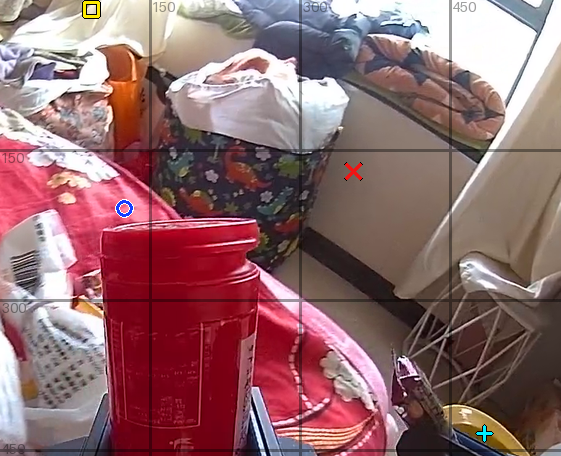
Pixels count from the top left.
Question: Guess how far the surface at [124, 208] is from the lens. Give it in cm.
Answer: Approximately 43.1 cm.

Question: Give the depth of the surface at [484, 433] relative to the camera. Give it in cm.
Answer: I'd estimate 39.6 cm.

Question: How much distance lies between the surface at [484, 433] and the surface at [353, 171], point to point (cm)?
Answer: I'd say 124.8 cm.

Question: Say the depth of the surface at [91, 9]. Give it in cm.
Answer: It's about 145.1 cm away.

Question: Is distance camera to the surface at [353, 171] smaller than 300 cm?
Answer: yes

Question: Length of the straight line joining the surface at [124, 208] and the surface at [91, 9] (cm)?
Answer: approx 141.2 cm

